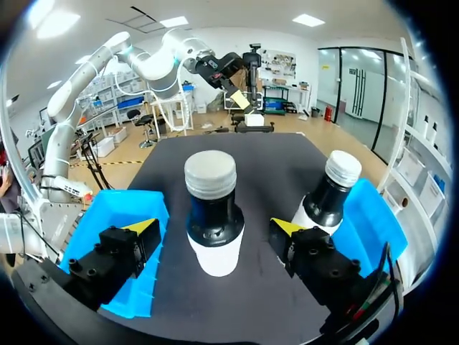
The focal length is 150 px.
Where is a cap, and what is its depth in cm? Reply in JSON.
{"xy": [211, 175], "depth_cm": 9.9}
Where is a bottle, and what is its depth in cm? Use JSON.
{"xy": [216, 218], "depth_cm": 11.9}
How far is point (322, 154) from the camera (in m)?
0.501
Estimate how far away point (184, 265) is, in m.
0.214
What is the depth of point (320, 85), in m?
3.427
